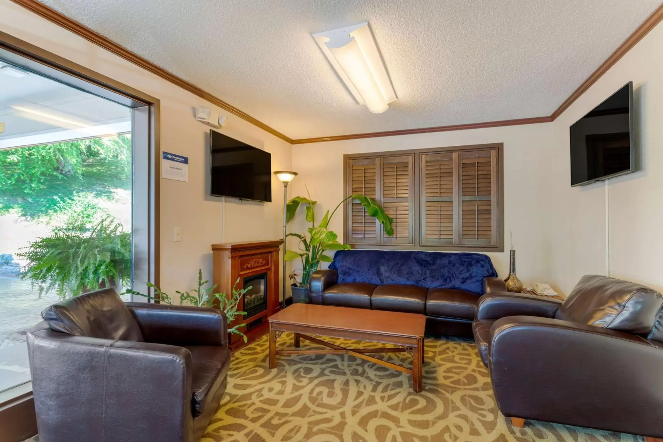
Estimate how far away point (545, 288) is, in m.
3.242
